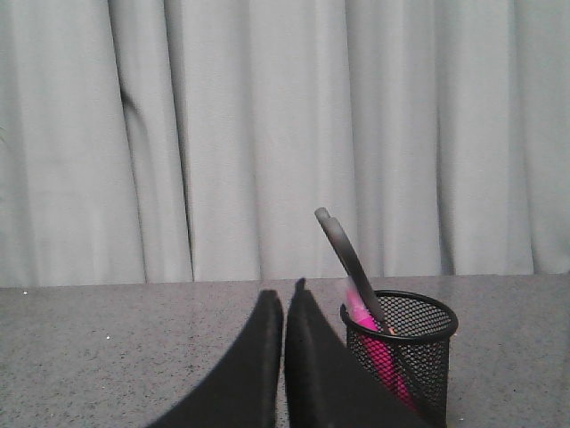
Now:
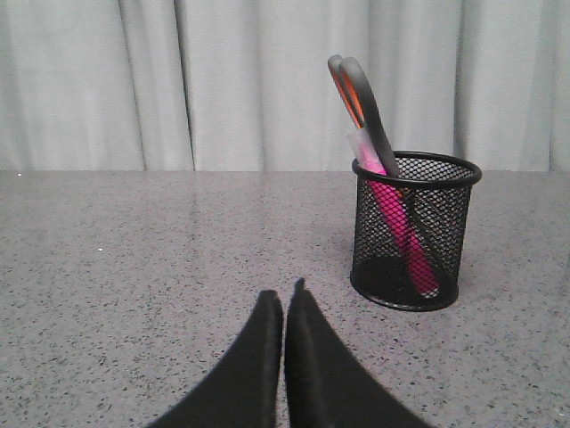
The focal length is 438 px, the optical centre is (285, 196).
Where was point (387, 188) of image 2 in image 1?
[373, 341]
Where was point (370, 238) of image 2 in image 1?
hidden
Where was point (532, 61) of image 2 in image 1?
[505, 174]
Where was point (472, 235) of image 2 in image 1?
[461, 359]
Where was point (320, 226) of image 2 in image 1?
hidden
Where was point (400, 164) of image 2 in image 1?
[385, 303]
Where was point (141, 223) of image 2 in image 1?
[141, 351]
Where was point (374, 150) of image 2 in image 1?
[360, 297]
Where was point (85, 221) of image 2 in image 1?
[87, 350]
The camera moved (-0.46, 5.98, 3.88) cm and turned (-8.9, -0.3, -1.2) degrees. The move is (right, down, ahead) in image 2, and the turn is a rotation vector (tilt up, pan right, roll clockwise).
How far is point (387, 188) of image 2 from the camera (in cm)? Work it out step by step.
Same point in image 1: (373, 341)
Lens distortion: small
Without the rotation = (373, 341) rotated by (8.9, 0.3, 1.2) degrees = (370, 270)
Disparity in y = 270 − 188 = 82 px
Pixels from centre = 270 − 196 = 74 px
Depth = (focal length × move down − pixels from centre × move ahead) ÷ disparity = (438 × 5.98 − 74 × 3.88) ÷ 82 = (2619.24 − 287.12) ÷ 82 = 2332.12 ÷ 82 = 28.4 cm
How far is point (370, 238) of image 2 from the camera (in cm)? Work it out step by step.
Same point in image 1: hidden, so can't triangulate
Depth ≈ 31.3 cm
